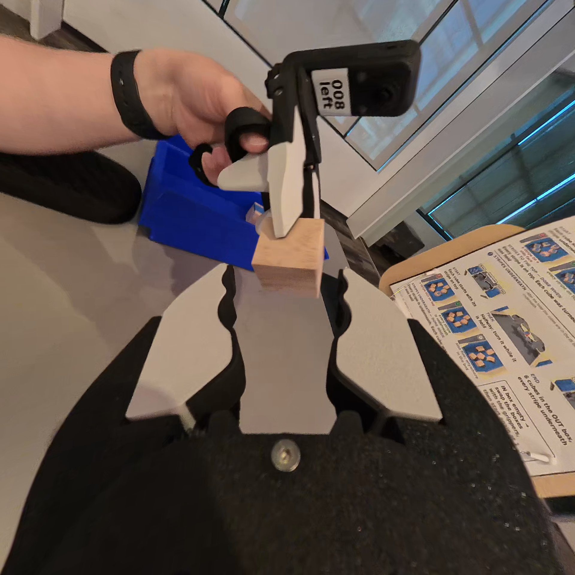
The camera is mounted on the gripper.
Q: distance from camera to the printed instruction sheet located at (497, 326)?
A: The depth is 13.3 inches.
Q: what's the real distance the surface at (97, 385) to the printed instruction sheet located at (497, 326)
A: Roughly 17.3 inches in a straight line.
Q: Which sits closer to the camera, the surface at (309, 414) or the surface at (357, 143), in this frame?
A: The surface at (309, 414), it seems.
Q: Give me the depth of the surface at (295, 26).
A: Around 80.0 inches.
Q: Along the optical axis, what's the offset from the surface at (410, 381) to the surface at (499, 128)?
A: About 101.9 inches further away.
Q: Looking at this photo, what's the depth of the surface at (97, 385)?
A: It's roughly 2.5 inches from the lens.
